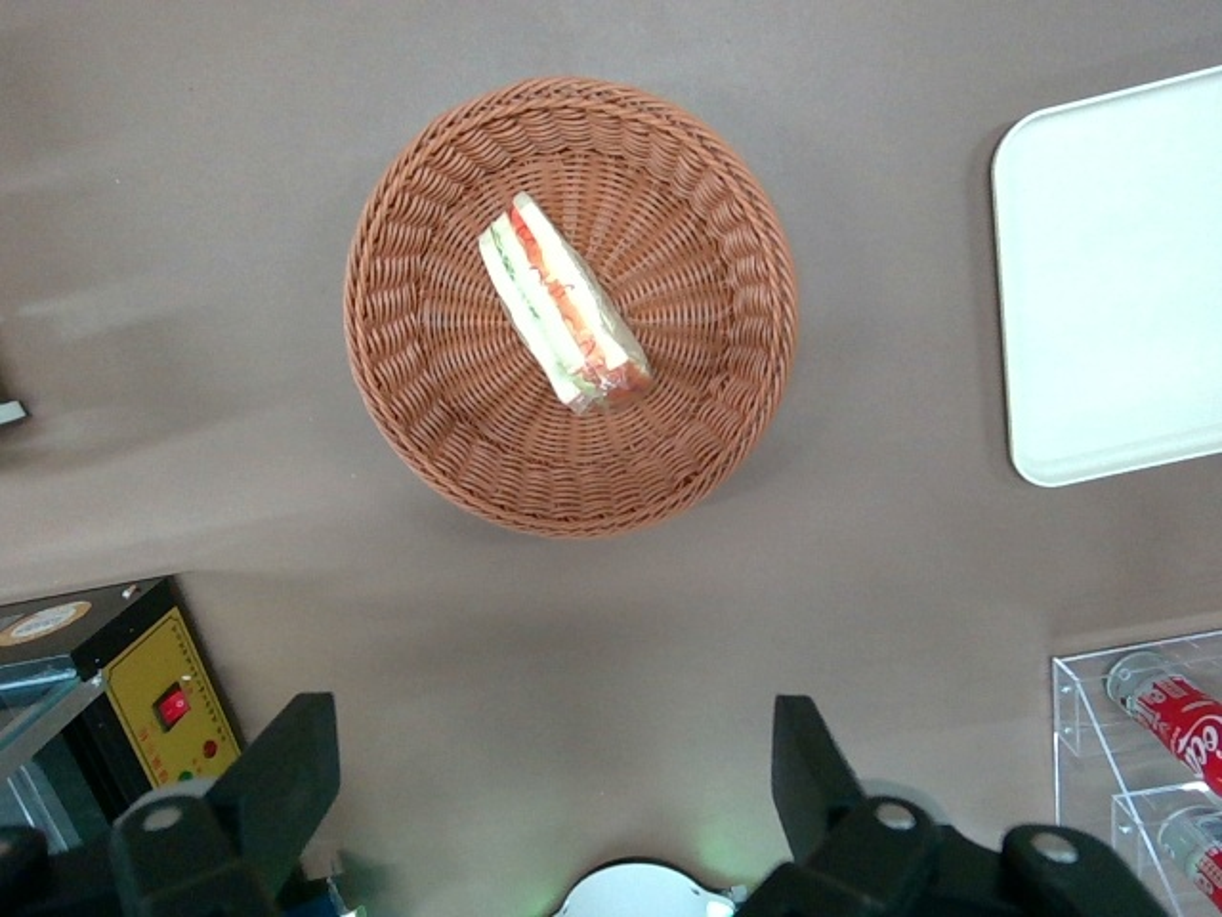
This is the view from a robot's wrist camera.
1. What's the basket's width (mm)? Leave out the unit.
289
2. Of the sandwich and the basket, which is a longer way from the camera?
basket
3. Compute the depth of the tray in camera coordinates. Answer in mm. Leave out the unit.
513
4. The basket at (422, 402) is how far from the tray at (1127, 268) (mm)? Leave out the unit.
502
